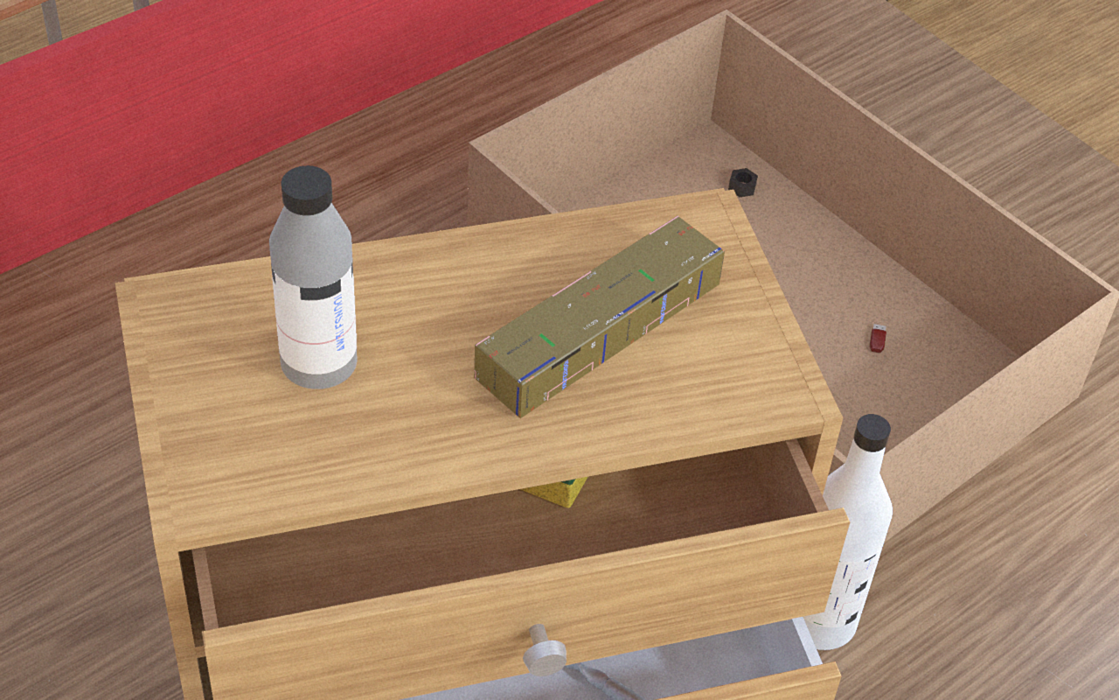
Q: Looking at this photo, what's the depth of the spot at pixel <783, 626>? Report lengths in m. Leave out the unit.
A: 1.29
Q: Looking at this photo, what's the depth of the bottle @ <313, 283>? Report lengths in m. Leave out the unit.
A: 1.11
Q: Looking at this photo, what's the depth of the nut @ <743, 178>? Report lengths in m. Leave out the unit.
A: 2.24
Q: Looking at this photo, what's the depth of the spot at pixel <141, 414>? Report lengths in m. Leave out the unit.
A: 1.16
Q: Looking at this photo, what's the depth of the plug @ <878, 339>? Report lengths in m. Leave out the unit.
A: 2.06
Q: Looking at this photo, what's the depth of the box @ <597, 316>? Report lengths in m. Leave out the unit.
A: 1.19
